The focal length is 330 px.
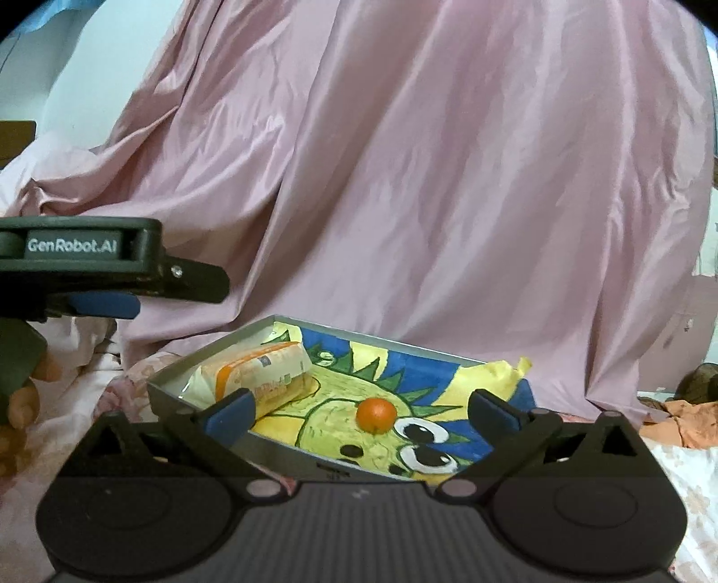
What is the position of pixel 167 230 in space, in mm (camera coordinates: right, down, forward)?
(-206, -87, 303)

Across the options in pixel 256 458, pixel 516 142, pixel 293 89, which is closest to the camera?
pixel 256 458

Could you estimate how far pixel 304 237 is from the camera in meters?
0.487

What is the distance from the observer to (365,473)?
0.625 feet

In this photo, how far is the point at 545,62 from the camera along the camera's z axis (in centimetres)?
31.3

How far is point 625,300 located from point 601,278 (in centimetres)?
6.7

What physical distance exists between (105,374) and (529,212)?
0.617 m

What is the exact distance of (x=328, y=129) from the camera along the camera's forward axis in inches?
14.28

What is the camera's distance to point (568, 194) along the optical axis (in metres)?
0.402

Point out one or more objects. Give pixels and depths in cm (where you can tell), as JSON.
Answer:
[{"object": "small orange", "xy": [376, 415], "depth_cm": 28.5}, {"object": "floral bedcover", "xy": [692, 484]}, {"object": "orange band", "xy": [222, 380]}, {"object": "shallow grey tray", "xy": [171, 395], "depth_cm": 22.9}, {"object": "large pink satin sheet", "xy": [403, 180], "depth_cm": 46.5}]

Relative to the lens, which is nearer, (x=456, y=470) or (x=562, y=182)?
(x=456, y=470)

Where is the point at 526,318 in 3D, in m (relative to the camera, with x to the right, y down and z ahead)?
(0.266, 0.011, 0.491)

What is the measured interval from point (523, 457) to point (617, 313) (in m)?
0.554

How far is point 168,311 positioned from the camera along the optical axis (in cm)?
38.9

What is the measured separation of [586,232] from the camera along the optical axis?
1.440ft

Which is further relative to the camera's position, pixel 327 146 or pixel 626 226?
pixel 626 226

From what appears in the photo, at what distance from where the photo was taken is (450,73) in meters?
0.409

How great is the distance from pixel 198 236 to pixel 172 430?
0.312 meters
